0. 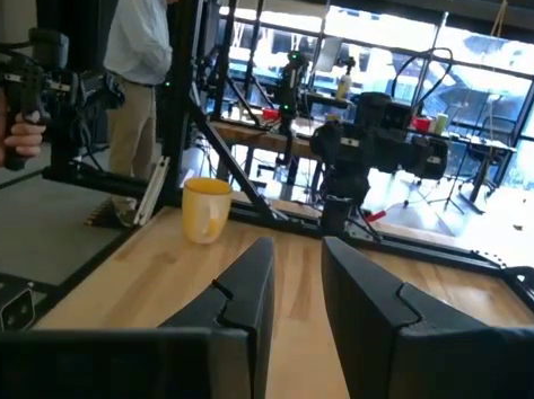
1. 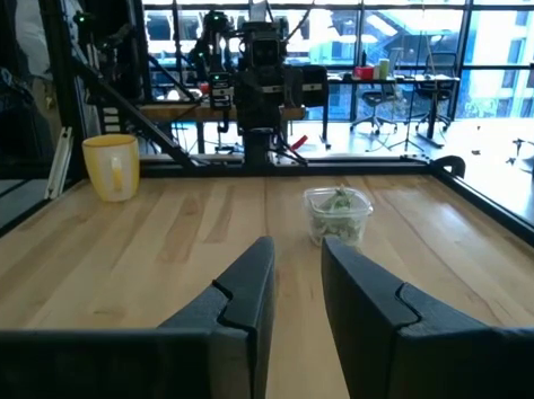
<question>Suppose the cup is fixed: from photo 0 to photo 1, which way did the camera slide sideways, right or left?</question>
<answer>right</answer>
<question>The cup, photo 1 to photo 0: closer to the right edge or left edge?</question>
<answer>right edge</answer>
